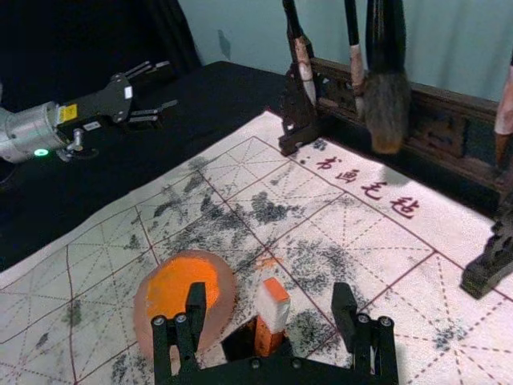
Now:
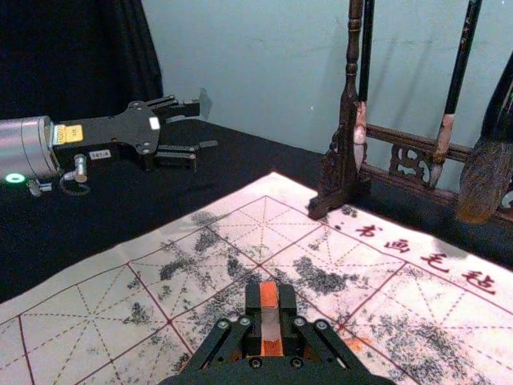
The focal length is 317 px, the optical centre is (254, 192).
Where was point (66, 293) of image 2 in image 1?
[94, 229]
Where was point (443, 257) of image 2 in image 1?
[383, 185]
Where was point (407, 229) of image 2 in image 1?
[364, 159]
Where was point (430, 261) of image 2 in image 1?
[368, 189]
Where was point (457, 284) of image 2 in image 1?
[380, 210]
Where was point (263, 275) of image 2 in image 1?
[225, 209]
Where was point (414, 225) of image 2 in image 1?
[373, 154]
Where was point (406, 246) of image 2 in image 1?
[355, 176]
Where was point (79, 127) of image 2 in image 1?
[75, 106]
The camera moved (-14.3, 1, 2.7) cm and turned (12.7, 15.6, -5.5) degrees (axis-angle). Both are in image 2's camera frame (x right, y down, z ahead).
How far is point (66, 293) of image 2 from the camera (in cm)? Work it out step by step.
In image 1: (94, 229)
Lens distortion: small
Without the rotation = (94, 229) rotated by (-12.7, -15.6, 5.5) degrees = (-57, 295)
Disparity in x = -57 - 66 = -123 px
Pixels from centre = -57 - 254 = -311 px
Depth = (focal length * move right - pixels from centre * move ahead) / disparity = (317 * (-14.3) - (-311) * 2.7) / (-123) = (-4533.1 - (-839.7)) / (-123) = -3693.4 / (-123) = 30.0 cm
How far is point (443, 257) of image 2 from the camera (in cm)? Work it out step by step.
In image 1: (383, 185)
Lens distortion: small
Without the rotation = (383, 185) rotated by (-12.7, -15.6, 5.5) degrees = (289, 262)
Disparity in x = 289 - 443 = -154 px
Pixels from centre = 289 - 254 = 35 px
Depth = (focal length * move right - pixels from centre * move ahead) / disparity = (317 * (-14.3) - 35 * 2.7) / (-154) = (-4533.1 - 94.5) / (-154) = -4627.6 / (-154) = 30.0 cm
